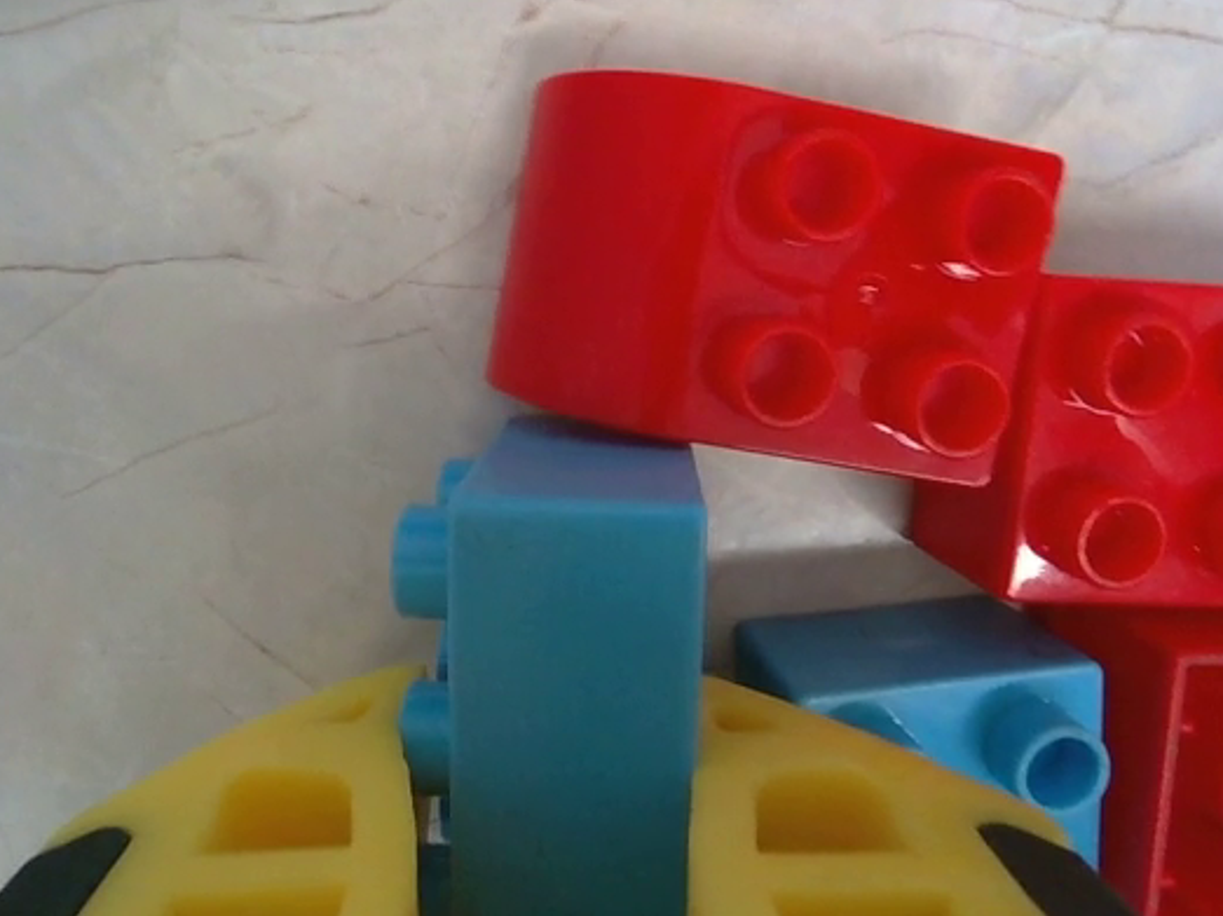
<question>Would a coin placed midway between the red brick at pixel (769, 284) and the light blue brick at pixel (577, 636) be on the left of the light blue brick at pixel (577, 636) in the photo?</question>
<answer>no</answer>
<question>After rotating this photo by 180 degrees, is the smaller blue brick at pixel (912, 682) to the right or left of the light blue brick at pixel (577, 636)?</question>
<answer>left</answer>
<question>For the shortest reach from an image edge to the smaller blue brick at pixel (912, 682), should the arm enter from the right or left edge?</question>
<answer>right</answer>
